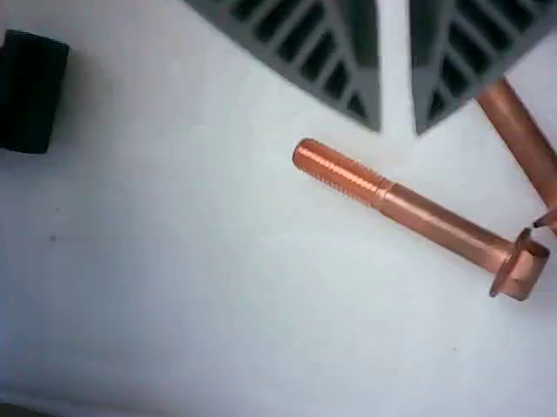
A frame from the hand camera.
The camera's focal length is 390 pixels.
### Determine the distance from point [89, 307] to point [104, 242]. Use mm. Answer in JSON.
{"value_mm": 34}

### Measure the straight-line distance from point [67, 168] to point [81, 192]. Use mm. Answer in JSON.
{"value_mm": 14}

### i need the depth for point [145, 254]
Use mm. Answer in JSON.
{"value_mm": 212}

